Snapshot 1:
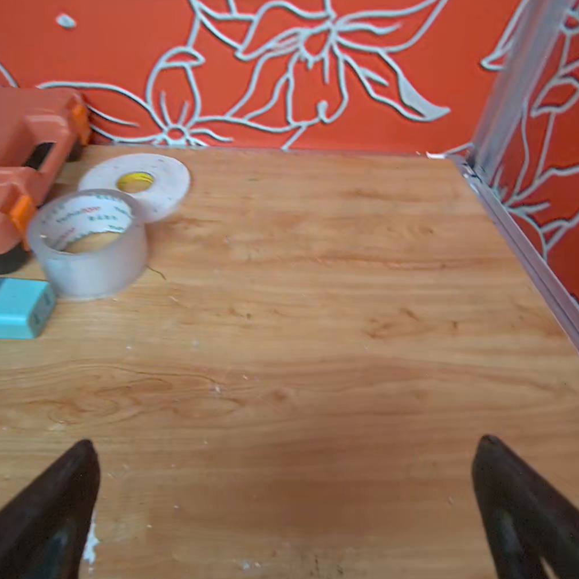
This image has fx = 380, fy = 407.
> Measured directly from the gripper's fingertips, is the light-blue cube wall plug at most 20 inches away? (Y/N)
Y.
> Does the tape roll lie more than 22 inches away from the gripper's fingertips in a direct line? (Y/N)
N.
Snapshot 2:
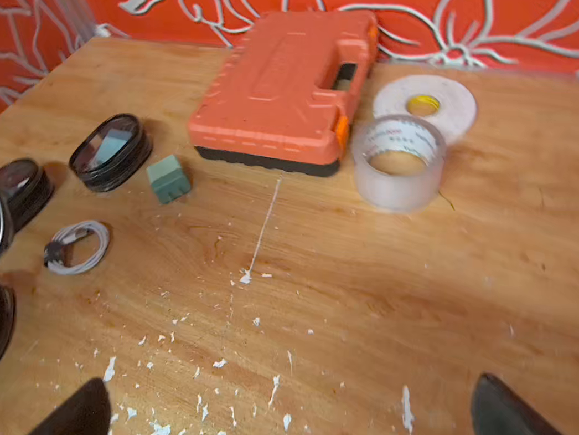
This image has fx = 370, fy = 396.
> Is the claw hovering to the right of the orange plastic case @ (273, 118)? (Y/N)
Y.
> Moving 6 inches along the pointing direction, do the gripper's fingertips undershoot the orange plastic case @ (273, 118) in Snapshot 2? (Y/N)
Y.
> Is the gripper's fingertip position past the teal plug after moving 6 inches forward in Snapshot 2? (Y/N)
N.
